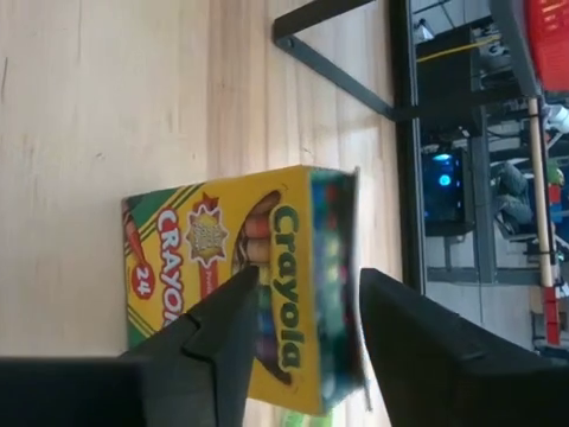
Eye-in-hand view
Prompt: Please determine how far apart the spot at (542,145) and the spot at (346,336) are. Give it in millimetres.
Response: About 2572 millimetres.

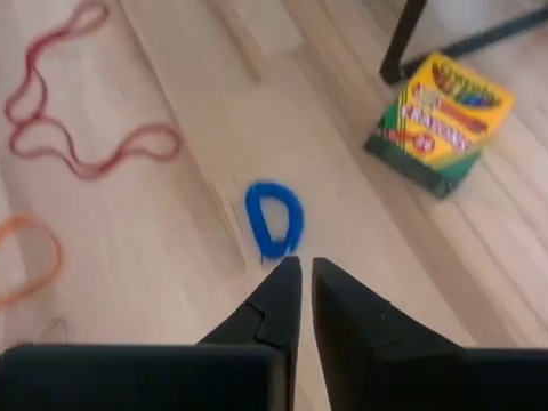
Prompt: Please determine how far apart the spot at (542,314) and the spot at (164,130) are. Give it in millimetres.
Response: About 304 millimetres.

